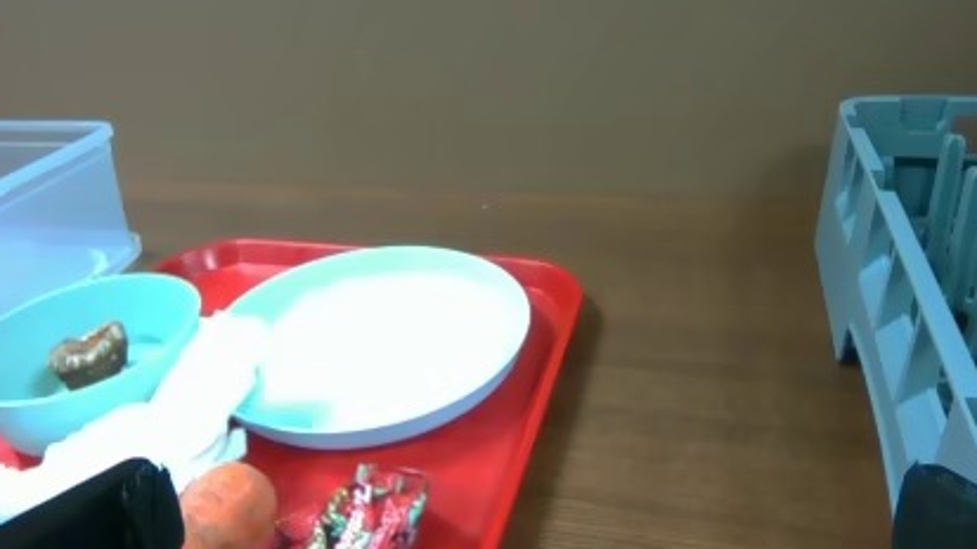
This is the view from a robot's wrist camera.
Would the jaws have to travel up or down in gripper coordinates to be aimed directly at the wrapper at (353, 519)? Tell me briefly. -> Move down.
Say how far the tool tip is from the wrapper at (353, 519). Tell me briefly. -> 24.7 cm.
